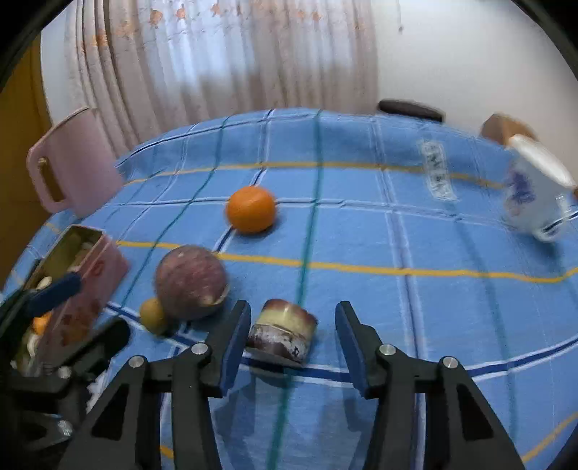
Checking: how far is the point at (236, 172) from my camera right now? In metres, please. 0.29 metres
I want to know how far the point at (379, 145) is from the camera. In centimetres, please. 24 centimetres
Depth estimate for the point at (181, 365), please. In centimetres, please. 6 centimetres
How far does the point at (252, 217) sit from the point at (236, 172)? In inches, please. 5 inches
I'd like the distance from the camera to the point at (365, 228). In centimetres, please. 18 centimetres
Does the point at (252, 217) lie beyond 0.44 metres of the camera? no
